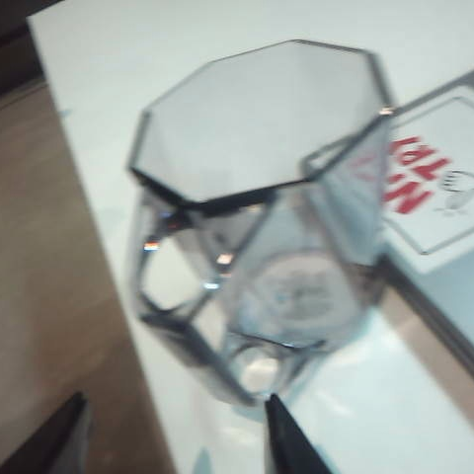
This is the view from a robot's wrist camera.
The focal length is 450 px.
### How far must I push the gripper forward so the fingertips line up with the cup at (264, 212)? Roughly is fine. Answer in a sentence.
Moving straight along its axis, the tool tip reaches the level of the cup at (264, 212) after 36mm.

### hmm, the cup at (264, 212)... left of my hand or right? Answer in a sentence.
Relative to my fingers, the cup at (264, 212) is on my right.

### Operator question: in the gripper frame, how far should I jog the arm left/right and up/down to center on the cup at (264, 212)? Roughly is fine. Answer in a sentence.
The in-plane displacement from the gripper axis to the cup at (264, 212) amounts to 19mm right and 29mm up.

